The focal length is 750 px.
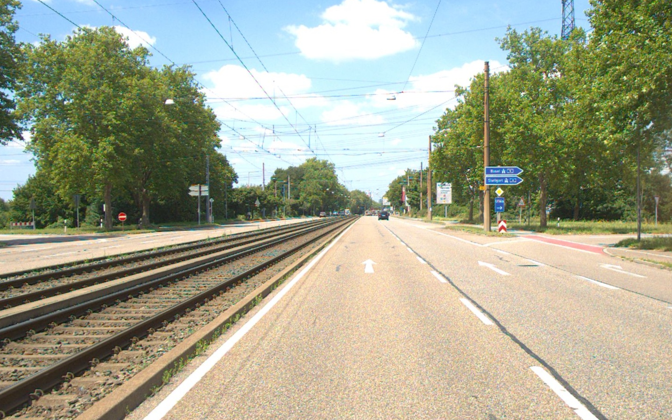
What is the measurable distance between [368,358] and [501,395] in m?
1.84

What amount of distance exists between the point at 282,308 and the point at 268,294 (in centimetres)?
177

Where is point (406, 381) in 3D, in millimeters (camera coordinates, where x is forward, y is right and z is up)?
(6785, 635, -1472)

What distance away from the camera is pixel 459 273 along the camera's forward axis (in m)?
18.8

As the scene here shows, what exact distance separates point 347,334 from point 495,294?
5.59 metres

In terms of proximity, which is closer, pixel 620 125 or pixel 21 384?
pixel 21 384

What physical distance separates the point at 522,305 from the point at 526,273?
643 cm

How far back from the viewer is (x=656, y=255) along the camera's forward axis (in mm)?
24956

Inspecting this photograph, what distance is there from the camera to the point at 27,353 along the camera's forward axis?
28.5 ft

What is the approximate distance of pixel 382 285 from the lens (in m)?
15.4

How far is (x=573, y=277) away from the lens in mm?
17612

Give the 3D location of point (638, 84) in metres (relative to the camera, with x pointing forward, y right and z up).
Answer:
(26.30, 10.81, 4.29)

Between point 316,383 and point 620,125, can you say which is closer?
point 316,383

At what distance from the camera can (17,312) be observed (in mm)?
11070

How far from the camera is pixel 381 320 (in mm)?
10494

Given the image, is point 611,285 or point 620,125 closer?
point 611,285

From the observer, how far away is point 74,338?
31.9ft

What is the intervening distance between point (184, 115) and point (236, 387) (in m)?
75.4

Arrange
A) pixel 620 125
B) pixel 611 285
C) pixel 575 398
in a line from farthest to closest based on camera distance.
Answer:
1. pixel 620 125
2. pixel 611 285
3. pixel 575 398

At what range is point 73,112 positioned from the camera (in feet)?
219

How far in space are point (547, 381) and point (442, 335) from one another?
2.68 meters

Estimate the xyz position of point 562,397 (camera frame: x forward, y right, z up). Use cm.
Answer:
(623, 190, -151)

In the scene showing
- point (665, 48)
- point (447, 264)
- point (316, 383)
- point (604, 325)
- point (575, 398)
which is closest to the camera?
point (575, 398)
